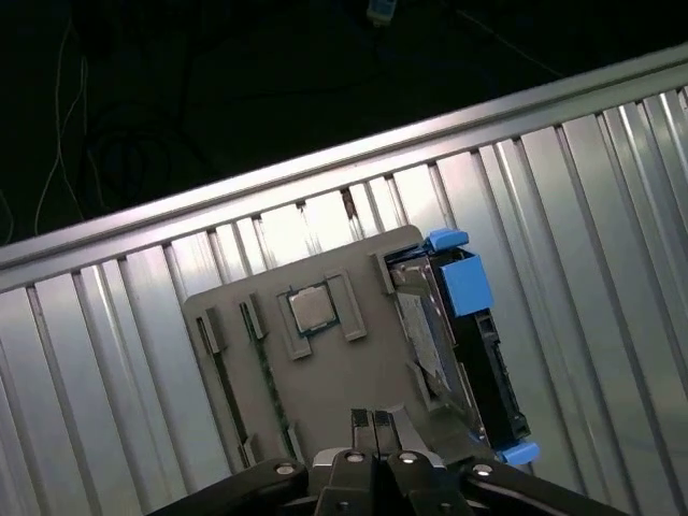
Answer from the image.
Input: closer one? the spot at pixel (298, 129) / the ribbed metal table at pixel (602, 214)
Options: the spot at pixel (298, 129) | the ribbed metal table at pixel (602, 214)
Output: the ribbed metal table at pixel (602, 214)
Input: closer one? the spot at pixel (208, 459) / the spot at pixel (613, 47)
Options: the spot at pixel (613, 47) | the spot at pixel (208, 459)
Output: the spot at pixel (208, 459)
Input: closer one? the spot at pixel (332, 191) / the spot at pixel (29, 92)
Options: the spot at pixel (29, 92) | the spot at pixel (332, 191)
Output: the spot at pixel (332, 191)
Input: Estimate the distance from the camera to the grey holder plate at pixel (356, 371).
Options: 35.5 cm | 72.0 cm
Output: 35.5 cm
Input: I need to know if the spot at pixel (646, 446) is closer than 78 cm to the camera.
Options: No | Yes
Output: Yes
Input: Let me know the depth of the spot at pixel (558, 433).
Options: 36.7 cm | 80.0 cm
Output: 36.7 cm
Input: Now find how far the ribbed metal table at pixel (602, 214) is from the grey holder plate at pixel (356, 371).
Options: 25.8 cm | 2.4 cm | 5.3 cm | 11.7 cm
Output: 25.8 cm
